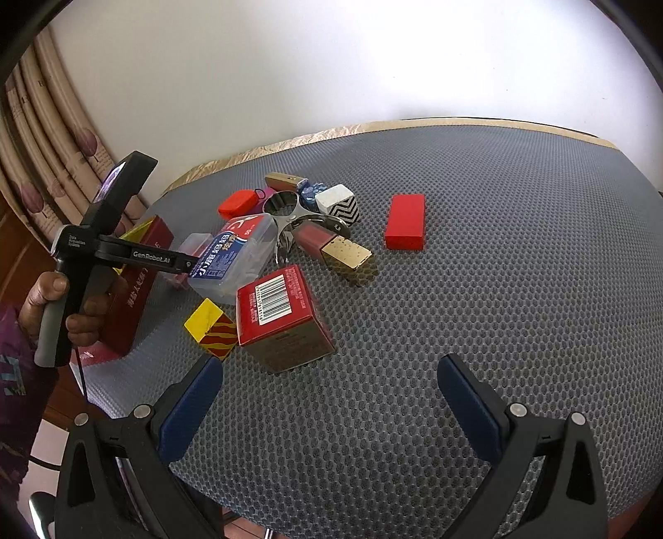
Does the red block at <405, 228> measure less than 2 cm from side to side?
no
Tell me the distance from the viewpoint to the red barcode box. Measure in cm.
roughly 15.6 cm
